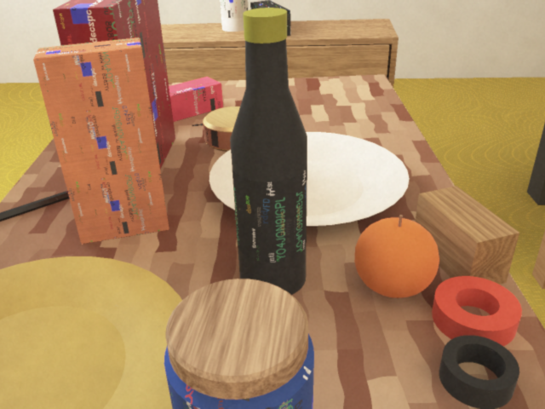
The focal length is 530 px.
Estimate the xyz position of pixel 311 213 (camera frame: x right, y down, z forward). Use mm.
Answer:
(41, 9, 563)

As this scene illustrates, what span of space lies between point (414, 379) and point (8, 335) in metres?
0.318

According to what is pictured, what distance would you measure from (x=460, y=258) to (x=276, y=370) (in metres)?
0.274

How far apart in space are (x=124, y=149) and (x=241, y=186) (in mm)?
148

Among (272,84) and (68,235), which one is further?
(68,235)

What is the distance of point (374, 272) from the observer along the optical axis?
426 mm

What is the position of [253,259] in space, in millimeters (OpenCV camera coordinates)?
(-16, 46, 438)

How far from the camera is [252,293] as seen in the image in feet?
0.899

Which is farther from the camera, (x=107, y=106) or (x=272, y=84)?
(x=107, y=106)

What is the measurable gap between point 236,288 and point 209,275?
0.690 feet

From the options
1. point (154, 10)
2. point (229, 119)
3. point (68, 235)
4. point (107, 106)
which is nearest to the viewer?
point (107, 106)

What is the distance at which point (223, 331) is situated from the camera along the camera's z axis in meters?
0.251

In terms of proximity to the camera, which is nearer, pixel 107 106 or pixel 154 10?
pixel 107 106

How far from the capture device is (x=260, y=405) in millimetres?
237

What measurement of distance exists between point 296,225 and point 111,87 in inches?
8.07

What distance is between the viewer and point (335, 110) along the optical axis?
823 mm

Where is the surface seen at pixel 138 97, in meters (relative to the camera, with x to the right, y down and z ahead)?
(-0.121, -0.097, 0.470)

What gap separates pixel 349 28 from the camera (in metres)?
1.654

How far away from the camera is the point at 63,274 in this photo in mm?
468

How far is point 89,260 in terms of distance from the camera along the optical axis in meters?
0.479

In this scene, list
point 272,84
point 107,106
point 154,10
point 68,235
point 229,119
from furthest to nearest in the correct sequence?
point 229,119
point 154,10
point 68,235
point 107,106
point 272,84

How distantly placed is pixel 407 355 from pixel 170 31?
1.550 meters

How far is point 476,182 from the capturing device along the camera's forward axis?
244.7 cm
